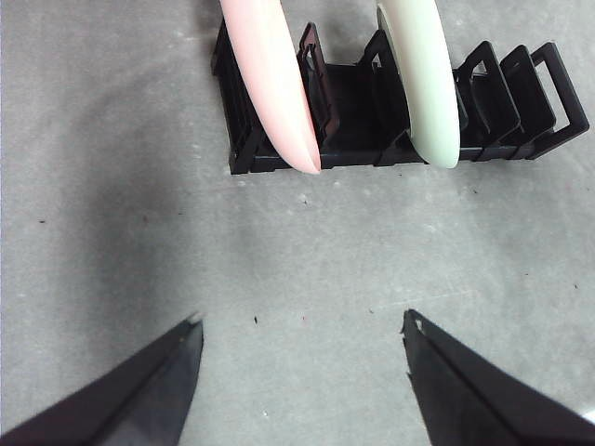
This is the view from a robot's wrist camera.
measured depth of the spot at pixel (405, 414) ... 37.5 centimeters.
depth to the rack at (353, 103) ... 45.9 centimeters.
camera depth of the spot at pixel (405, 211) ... 44.9 centimeters.
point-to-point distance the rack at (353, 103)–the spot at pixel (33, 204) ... 31.5 centimeters.
